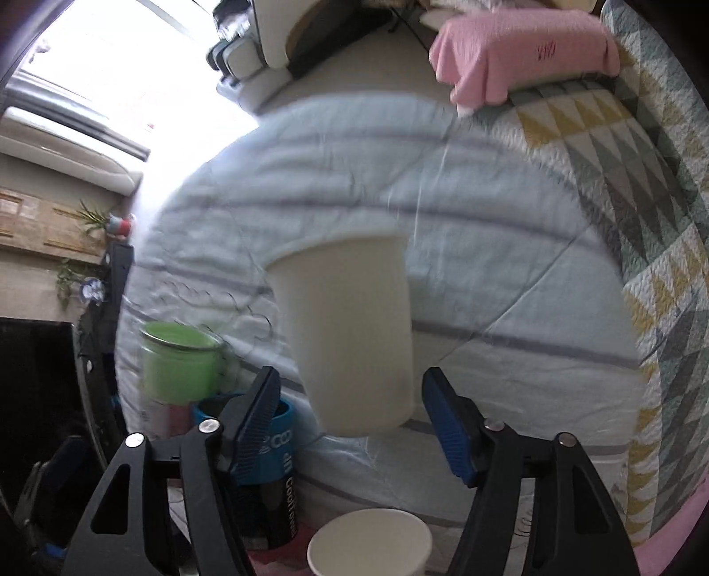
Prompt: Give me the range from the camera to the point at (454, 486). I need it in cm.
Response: 13 centimeters

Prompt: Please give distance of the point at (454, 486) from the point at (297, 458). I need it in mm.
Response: 110 millimeters

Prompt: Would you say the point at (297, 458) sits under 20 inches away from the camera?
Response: Yes

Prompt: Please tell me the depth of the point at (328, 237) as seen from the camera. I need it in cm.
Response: 18 centimeters

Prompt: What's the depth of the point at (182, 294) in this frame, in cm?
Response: 23 centimeters

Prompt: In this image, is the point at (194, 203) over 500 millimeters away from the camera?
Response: No

